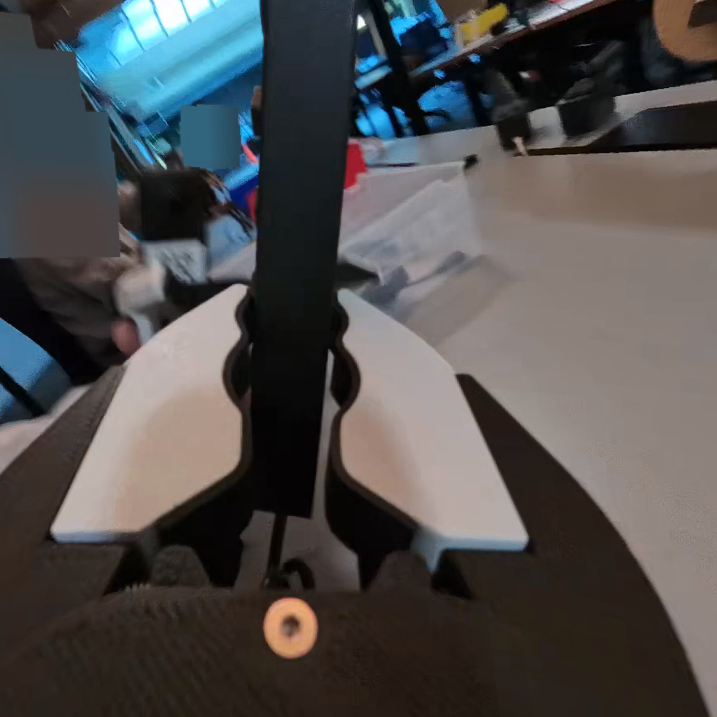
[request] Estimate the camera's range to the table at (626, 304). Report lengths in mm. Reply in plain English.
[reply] In this image, the depth of the table at (626, 304) is roughly 358mm.
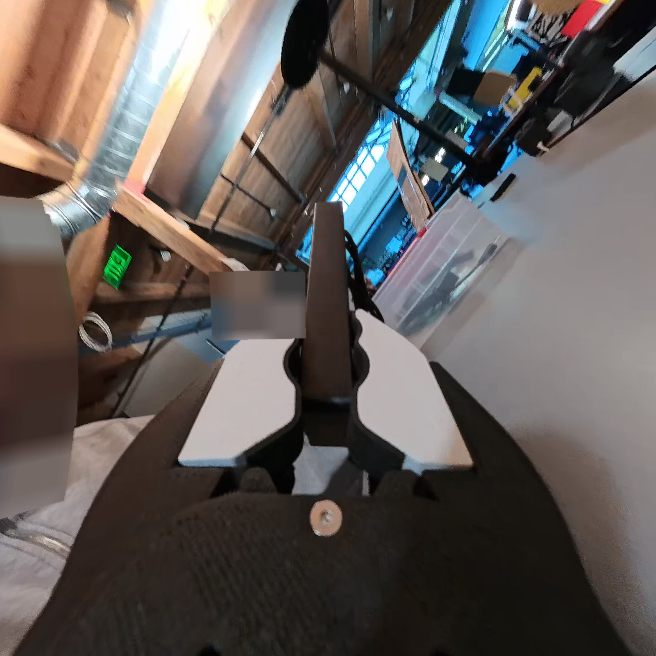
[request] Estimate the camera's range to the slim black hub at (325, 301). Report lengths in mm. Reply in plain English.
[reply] In this image, the depth of the slim black hub at (325, 301) is roughly 134mm.
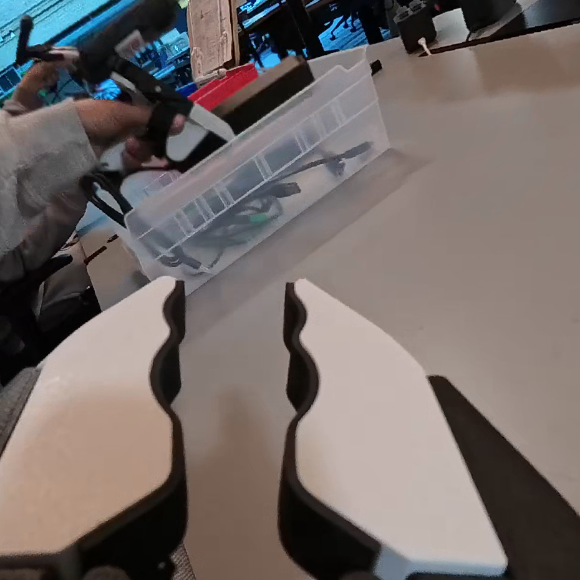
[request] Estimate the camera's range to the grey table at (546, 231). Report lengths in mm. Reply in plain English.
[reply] In this image, the depth of the grey table at (546, 231) is roughly 316mm.
